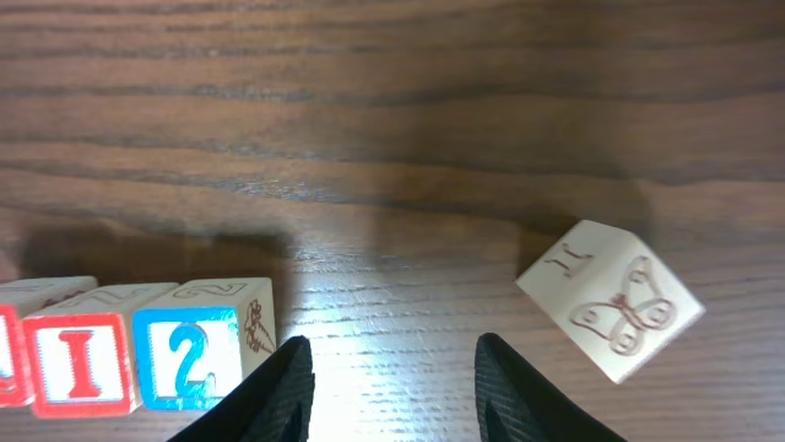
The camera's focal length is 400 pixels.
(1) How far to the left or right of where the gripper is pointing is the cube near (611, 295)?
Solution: Right 5.7cm.
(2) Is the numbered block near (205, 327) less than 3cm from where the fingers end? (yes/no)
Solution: No.
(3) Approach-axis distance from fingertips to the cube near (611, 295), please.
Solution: 1.3cm.
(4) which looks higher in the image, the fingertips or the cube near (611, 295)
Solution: The cube near (611, 295).
